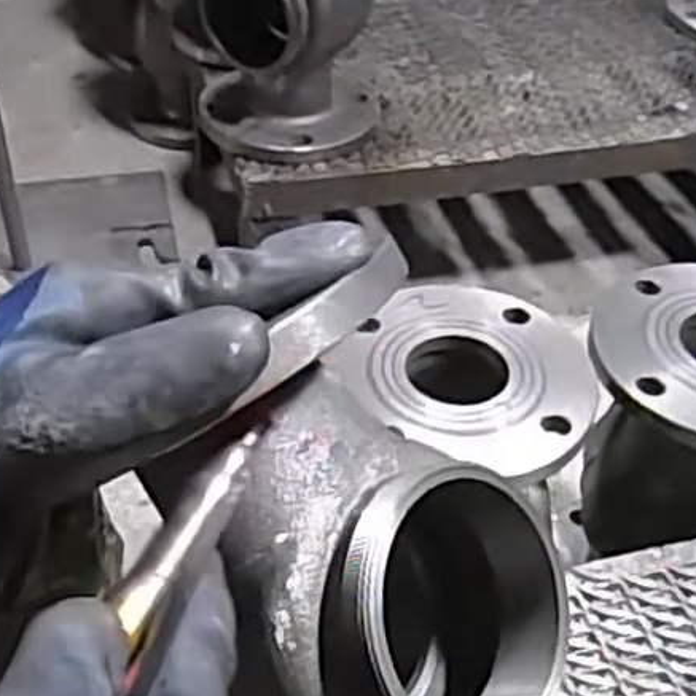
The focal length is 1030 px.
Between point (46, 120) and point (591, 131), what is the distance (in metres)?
0.758

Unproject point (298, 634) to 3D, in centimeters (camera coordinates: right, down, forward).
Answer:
(-1.7, 9.6, 34.4)

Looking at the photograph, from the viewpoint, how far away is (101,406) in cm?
28.4

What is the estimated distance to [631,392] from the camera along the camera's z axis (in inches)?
26.03

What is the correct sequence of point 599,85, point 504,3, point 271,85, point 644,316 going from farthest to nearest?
point 504,3 → point 599,85 → point 271,85 → point 644,316

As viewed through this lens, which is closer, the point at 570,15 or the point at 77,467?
the point at 77,467

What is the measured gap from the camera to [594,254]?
4.088ft

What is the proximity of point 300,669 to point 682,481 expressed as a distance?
41.6 centimetres

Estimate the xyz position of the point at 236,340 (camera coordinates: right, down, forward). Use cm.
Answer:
(-3.2, -0.2, 29.2)

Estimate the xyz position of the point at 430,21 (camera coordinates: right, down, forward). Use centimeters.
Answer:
(9.7, -38.3, 121.5)

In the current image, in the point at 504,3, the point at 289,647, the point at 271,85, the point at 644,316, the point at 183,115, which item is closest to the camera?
the point at 289,647

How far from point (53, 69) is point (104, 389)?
1.326 meters

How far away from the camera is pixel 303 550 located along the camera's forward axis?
0.354 meters

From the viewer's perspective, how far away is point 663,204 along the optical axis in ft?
4.201

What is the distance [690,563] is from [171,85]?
98.9 centimetres

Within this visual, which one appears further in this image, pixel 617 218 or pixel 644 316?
pixel 617 218

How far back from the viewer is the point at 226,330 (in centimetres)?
29.4

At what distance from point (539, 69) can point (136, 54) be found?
53.7 centimetres

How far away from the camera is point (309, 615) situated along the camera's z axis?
0.346 m

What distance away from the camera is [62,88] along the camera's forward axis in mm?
1482

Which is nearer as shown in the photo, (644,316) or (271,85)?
(644,316)

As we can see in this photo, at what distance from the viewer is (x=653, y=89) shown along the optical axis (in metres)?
1.106

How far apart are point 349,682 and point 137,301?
0.490 feet
